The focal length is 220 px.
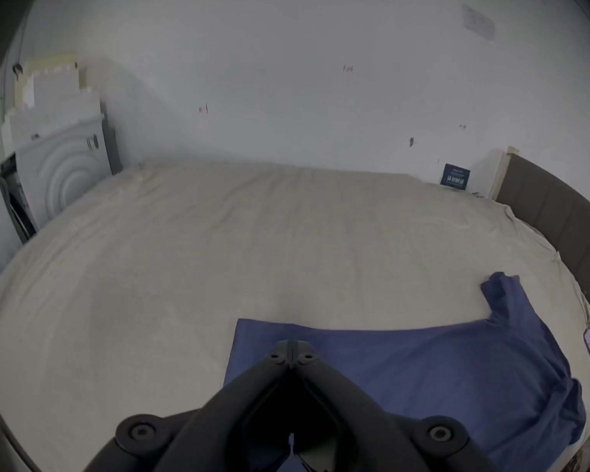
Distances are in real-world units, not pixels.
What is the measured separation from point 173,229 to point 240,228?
160 millimetres

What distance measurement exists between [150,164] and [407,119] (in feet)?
4.023

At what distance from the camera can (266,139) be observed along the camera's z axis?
3.089 feet

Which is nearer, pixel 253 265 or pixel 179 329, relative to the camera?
pixel 179 329

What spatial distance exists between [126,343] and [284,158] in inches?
36.96

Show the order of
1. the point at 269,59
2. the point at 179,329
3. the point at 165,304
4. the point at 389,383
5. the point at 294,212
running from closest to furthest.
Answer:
the point at 389,383
the point at 179,329
the point at 165,304
the point at 294,212
the point at 269,59

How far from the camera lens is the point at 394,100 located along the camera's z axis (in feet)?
2.587

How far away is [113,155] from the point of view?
96.9 cm

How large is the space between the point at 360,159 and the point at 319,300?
2.724 ft

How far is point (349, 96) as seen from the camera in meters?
0.806

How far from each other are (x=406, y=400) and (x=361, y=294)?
178 millimetres

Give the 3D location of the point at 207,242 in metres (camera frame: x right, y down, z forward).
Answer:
(-0.175, 0.012, 0.416)

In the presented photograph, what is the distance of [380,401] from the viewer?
193 millimetres

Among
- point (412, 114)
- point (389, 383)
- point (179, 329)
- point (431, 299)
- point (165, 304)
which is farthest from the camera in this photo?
point (412, 114)

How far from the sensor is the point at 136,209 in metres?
0.519

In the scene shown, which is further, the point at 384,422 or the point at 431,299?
the point at 431,299

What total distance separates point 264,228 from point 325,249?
141 mm

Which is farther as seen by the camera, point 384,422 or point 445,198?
point 445,198

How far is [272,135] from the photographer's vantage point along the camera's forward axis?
929mm

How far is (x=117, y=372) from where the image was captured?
7.12 inches

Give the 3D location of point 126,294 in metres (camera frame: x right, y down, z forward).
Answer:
(-0.285, 0.095, 0.286)

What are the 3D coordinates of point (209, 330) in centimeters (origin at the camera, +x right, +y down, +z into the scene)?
(-11.5, 12.6, 26.0)

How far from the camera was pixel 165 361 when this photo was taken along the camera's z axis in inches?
8.40
